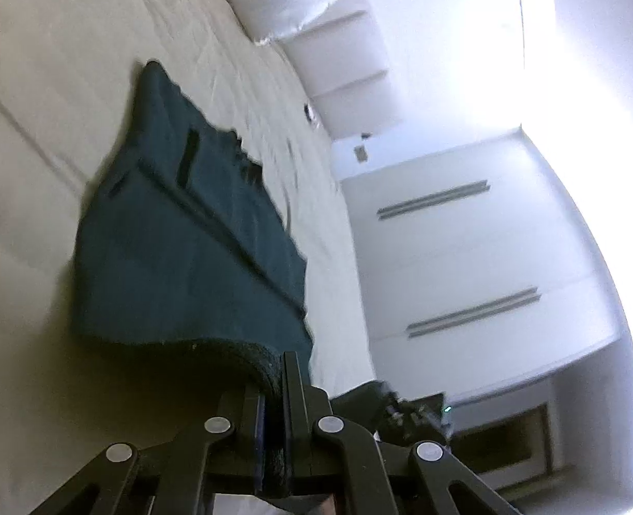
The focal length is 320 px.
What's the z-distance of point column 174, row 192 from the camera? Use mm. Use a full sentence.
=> In camera coordinates, point column 174, row 192 has a depth of 306 millimeters.
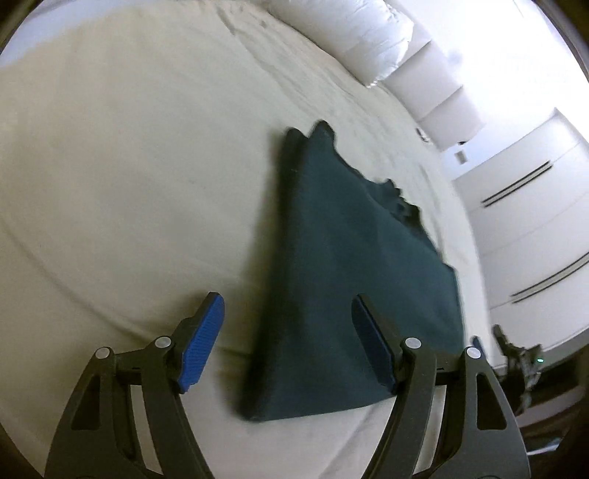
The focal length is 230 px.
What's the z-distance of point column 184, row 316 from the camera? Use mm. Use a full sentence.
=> In camera coordinates, point column 184, row 316 has a depth of 121 millimeters.
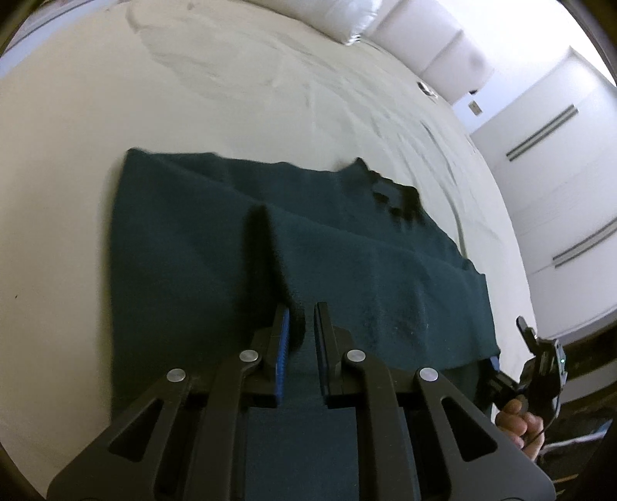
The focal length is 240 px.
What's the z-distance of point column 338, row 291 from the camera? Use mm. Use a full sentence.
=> In camera coordinates, point column 338, row 291 has a depth of 161 millimeters.
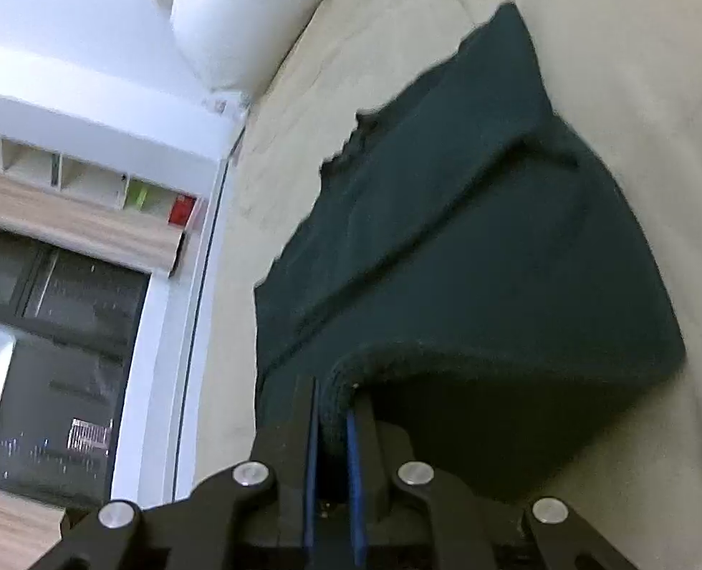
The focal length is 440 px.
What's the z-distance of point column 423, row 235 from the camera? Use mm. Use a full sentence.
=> In camera coordinates, point column 423, row 235 has a depth of 290 millimeters.
